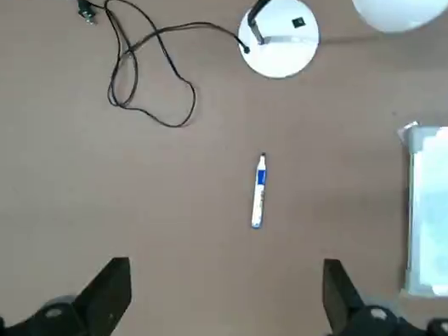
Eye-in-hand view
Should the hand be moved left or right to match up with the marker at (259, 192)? right
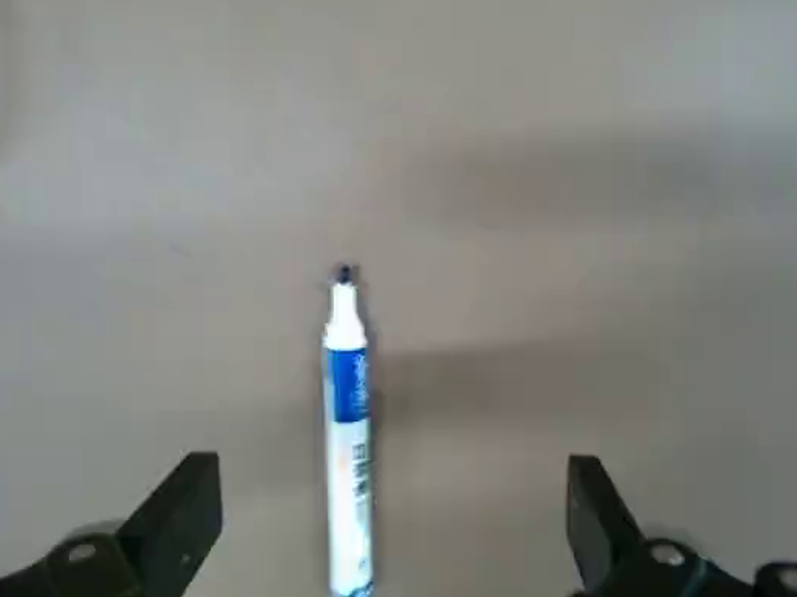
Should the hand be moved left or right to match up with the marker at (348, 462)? left
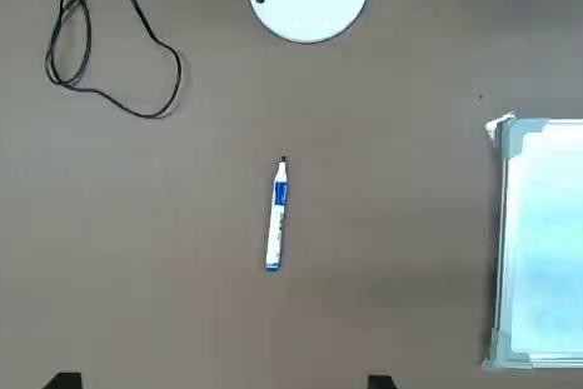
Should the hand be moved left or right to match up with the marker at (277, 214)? right
